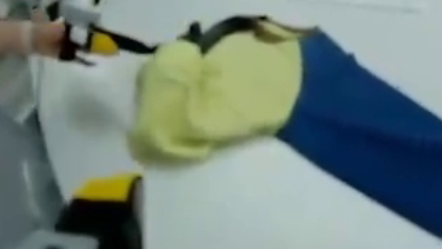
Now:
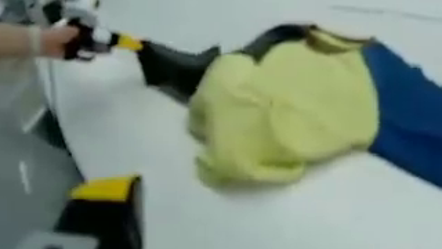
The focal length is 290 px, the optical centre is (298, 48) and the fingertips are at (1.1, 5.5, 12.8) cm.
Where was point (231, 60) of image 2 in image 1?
[175, 46]
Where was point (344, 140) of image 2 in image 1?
[252, 123]
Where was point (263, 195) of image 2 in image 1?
[174, 170]
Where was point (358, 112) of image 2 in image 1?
[276, 97]
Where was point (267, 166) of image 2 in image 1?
[181, 143]
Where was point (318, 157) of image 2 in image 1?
[226, 137]
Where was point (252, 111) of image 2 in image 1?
[177, 93]
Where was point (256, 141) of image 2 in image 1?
[174, 120]
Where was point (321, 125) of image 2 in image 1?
[237, 108]
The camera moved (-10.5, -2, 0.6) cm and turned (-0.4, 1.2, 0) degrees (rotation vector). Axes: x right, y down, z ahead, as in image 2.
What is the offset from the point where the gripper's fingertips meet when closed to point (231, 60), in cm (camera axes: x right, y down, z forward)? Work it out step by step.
Match in image 1: (175, 46)
Lens distortion: too large to triangulate
Depth ≈ 36.7 cm
Right of the camera = (x - centre x) · depth / focal length = (231 - 298) · 36.7 / 290 = -8.5 cm
Down from the camera = (y - centre y) · depth / focal length = (60 - 48) · 36.7 / 290 = 1.5 cm
Offset = (right, down, depth) - fingertips = (-8.5, 1.5, 36.7) - (1.1, 5.5, 12.8) = (-9.6, -4.0, 23.9) cm
Is that point where the fingertips would close? no
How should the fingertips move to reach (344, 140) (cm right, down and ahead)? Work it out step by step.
Match in image 1: (252, 123)
Lens distortion: small
Corrected for the turn = (252, 123) rotated by (0.4, -1.2, 0) degrees = (246, 121)
Disparity in x = 246 - 344 = -98 px
Pixels from centre = 246 - 298 = -52 px
Depth = (focal length · move right - pixels from centre · move ahead) / disparity = (290 · (-10.5) - (-52) · 0.6) / (-98) = (-3045 - (-31.2)) / (-98) = -3013.8 / (-98) = 30.8 cm
Right of the camera ≈ 5.1 cm
Down from the camera ≈ 10.2 cm
Offset = (right, down, depth) - fingertips = (5.1, 10.2, 30.8) - (1.1, 5.5, 12.8) = (4.0, 4.7, 18.0) cm
Is that point where the fingertips would close? no
